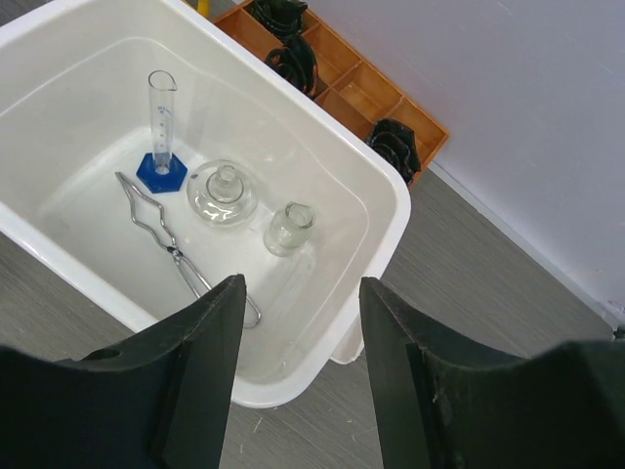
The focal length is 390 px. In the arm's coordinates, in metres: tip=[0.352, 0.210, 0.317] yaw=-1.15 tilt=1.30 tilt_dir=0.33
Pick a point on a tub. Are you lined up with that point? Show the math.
Tub: at (391, 210)
Going straight down, the gripper lands at: (218, 363)
Error right in the image ≈ 0.118 m
Error up in the image ≈ 0.114 m
Image right, in the arm's axes = (cos(yaw), sin(yaw)) = (cos(-1.15), sin(-1.15)) = (0.408, -0.913)
Image up, in the arm's axes = (-sin(yaw), cos(yaw)) = (0.913, 0.408)
Move = error right × image right + error up × image up = 0.118 × (0.408, -0.913) + 0.114 × (0.913, 0.408) = (0.152, -0.061) m
New position = tip + move = (0.352, 0.210) + (0.152, -0.061) = (0.504, 0.149) m
Distance to move = √(0.152² + (-0.061)²) = 0.164 m
Lined up (within 0.02 m)? 0.164 ≥ 0.02, so no
